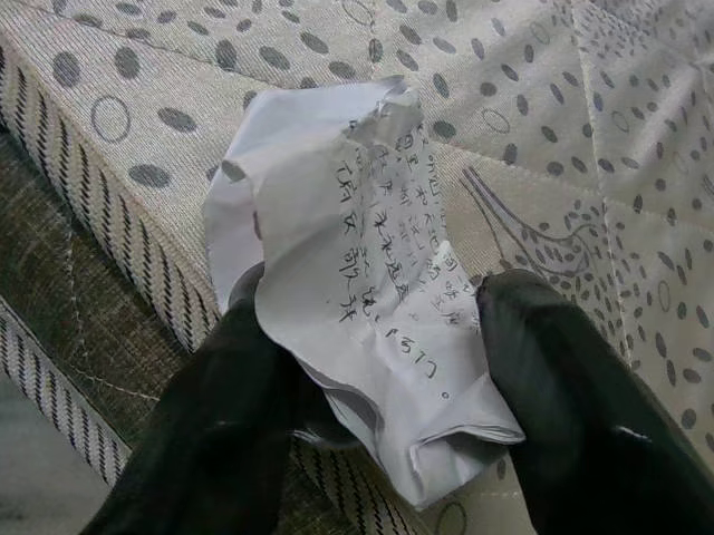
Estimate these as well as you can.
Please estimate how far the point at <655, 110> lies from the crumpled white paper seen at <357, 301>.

~7.7 inches

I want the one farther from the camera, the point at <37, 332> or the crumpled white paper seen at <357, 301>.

Probably the point at <37, 332>.

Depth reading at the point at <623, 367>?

Estimated at 2.5 inches.

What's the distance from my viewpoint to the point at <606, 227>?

Roughly 6.6 inches from the viewpoint.

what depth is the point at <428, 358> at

Approximately 3.5 inches.

